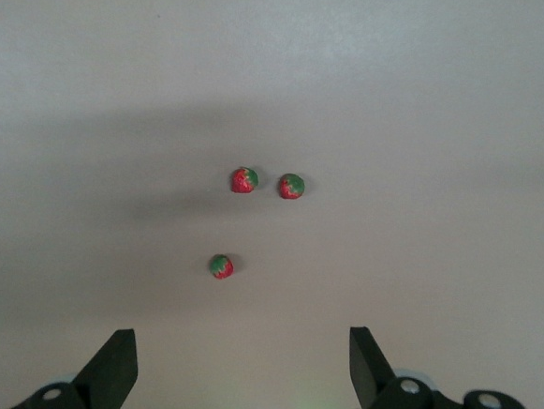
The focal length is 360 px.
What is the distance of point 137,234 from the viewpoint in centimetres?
51.3

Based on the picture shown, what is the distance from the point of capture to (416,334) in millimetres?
585

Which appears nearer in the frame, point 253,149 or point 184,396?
point 253,149

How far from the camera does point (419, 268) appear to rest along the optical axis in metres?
0.540

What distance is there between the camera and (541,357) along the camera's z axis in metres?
0.605

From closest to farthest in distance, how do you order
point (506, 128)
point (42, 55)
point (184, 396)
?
point (42, 55)
point (506, 128)
point (184, 396)

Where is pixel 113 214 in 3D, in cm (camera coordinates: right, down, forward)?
(-22.1, 1.4, 50.2)

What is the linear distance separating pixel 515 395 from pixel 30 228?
835 millimetres

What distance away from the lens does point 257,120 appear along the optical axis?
457 mm

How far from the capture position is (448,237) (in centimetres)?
52.2

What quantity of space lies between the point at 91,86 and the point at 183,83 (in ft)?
0.374

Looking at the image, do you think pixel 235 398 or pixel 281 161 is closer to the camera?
pixel 281 161

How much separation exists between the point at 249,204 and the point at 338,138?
0.148 meters

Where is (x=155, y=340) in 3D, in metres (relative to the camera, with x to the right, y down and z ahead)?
(-0.187, 0.220, 0.581)

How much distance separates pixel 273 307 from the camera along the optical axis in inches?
22.10

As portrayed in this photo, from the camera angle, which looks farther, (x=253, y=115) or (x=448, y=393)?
(x=448, y=393)

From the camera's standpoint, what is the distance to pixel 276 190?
49.2cm

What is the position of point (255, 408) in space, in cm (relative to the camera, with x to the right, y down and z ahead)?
(-3.0, 36.0, 63.8)

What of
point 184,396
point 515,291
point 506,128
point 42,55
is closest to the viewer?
point 42,55

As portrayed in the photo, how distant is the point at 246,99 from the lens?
0.448m

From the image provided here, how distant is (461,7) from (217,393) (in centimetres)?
66.9

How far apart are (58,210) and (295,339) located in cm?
40.4

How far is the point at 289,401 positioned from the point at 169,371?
8.47 inches
